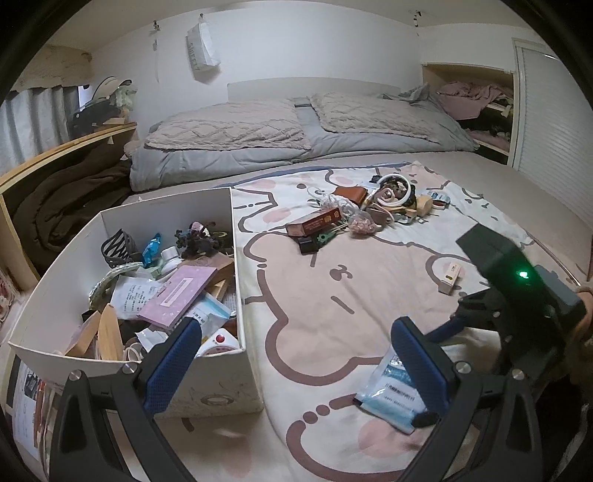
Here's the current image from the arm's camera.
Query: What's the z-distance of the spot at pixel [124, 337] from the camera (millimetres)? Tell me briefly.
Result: The spot at pixel [124, 337] has a depth from the camera of 200 mm.
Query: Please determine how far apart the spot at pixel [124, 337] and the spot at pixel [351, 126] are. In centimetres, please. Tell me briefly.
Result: distance from the spot at pixel [124, 337] to the spot at pixel [351, 126] is roughly 109.9 cm
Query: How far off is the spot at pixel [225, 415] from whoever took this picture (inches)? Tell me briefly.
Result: In this image, the depth of the spot at pixel [225, 415] is roughly 6.6 in.
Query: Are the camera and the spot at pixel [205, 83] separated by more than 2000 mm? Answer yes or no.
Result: No.
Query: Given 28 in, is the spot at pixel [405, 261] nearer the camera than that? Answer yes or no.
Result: Yes.
